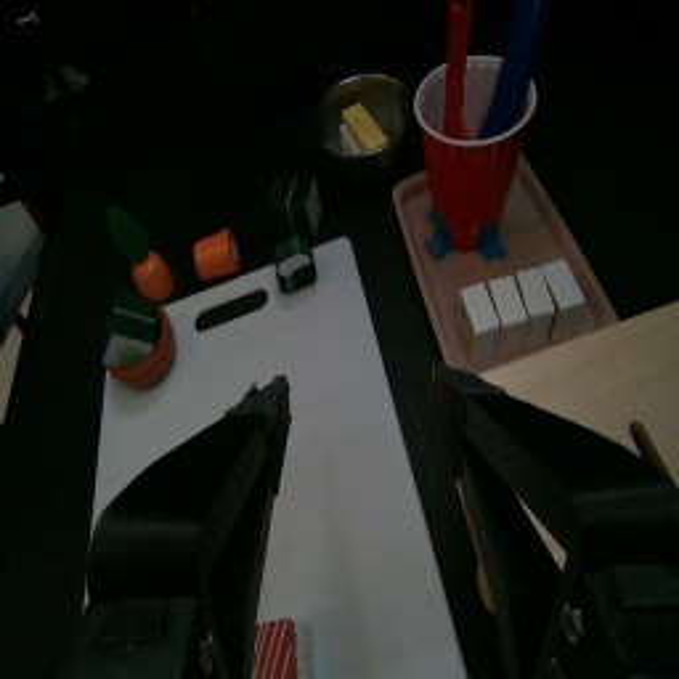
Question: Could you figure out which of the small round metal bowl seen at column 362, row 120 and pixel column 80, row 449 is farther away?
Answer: the small round metal bowl seen at column 362, row 120

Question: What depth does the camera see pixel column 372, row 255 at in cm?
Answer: 45.0 centimeters

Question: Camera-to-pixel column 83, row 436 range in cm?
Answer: 40.1 centimeters

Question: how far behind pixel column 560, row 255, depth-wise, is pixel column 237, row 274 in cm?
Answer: 6.5 centimeters

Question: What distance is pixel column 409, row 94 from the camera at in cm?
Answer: 48.2 centimeters

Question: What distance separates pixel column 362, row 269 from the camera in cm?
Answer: 44.4 centimeters

